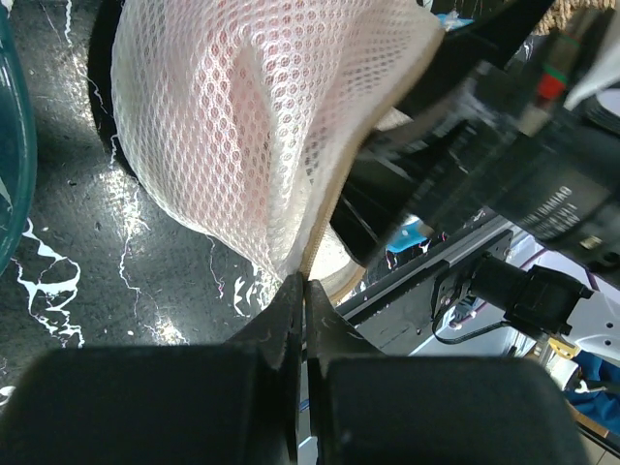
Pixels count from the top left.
Which is further off, the surface at (x=33, y=248) or the surface at (x=580, y=297)? Answer in a sentence. Answer: It would be the surface at (x=580, y=297).
What's the spatial distance between the surface at (x=7, y=187) and the surface at (x=406, y=240)? Tell me briefly. Answer: 31.5 cm or so.
quick check: the surface at (x=484, y=258) or the surface at (x=406, y=240) closer to cam? Tell me briefly. Answer: The surface at (x=406, y=240), by the look of it.
For my depth test, please say which of the surface at (x=7, y=187) and the surface at (x=219, y=170) is the farther object. Tell me briefly. Answer: Looks like the surface at (x=219, y=170).
From the camera, how far is the surface at (x=385, y=61)? Answer in a sentence. Answer: The surface at (x=385, y=61) sits about 15.1 cm away.
